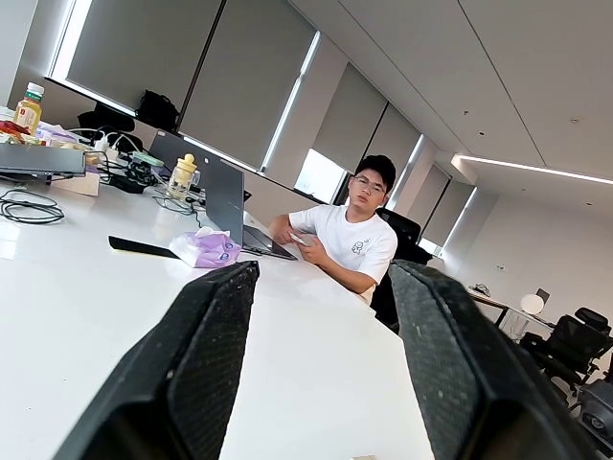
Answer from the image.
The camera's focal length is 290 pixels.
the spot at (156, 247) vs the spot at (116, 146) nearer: spot at (156, 247)
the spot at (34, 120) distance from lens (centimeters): 89.3
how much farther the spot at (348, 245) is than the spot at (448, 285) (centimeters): 112.0
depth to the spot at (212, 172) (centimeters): 100.3
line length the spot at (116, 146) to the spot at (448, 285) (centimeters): 145.7
